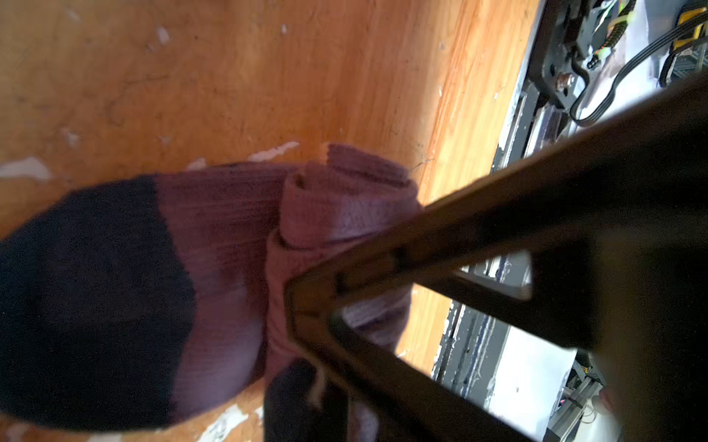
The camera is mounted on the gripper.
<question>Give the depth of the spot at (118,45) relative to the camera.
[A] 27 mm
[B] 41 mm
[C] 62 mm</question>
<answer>C</answer>
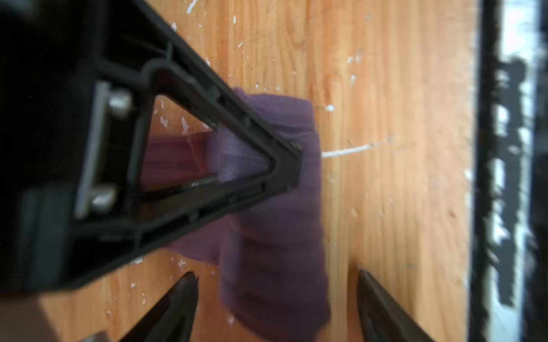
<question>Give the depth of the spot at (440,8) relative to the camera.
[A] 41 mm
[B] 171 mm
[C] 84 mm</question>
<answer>C</answer>
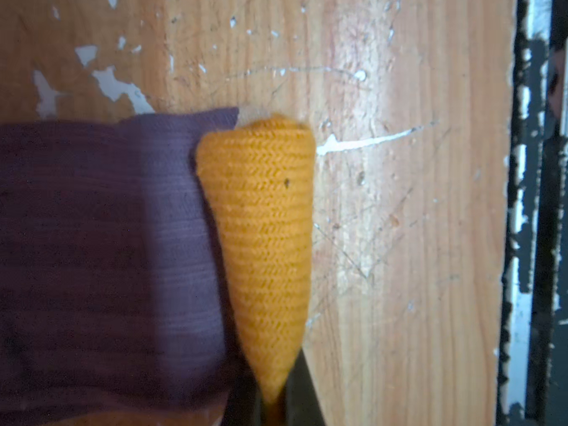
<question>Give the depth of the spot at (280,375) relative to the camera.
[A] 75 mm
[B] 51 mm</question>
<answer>A</answer>
